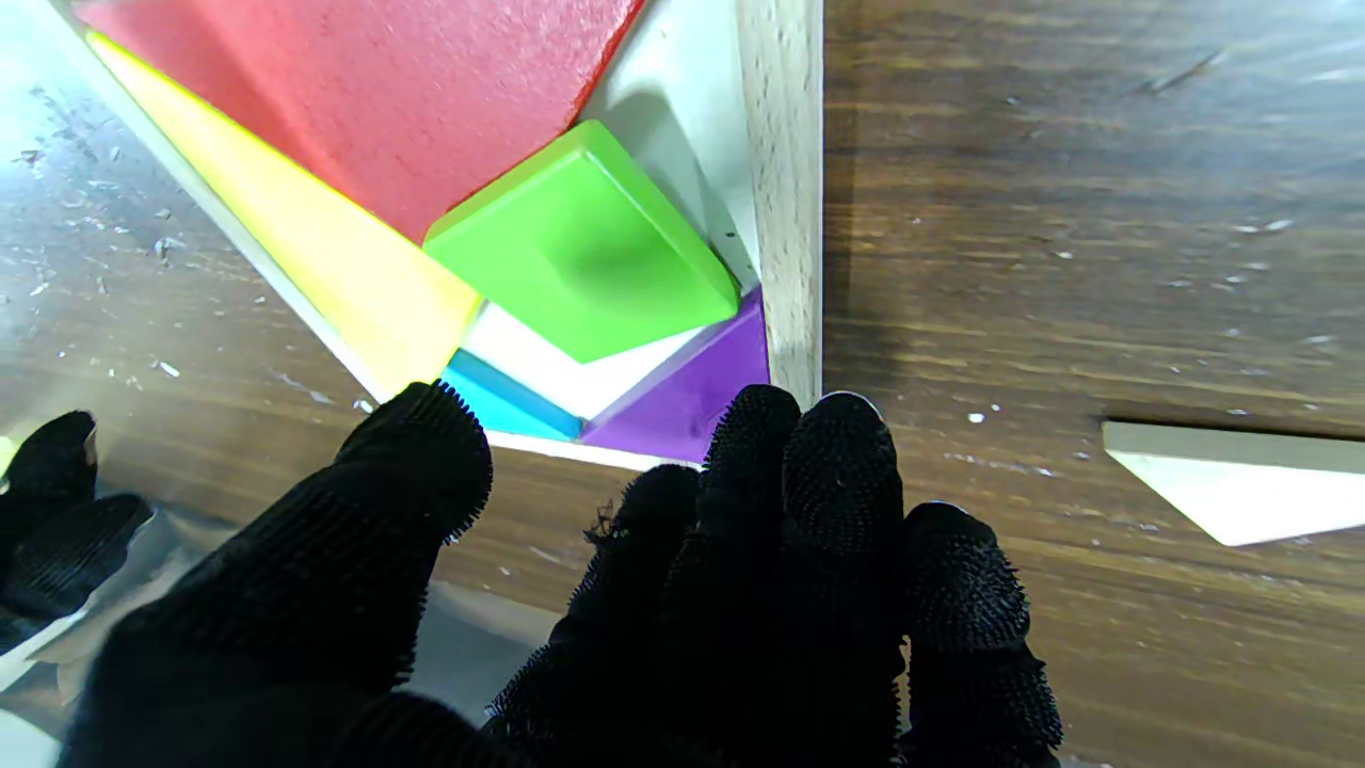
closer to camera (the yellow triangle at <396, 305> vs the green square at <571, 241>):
green square
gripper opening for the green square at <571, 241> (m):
0.05
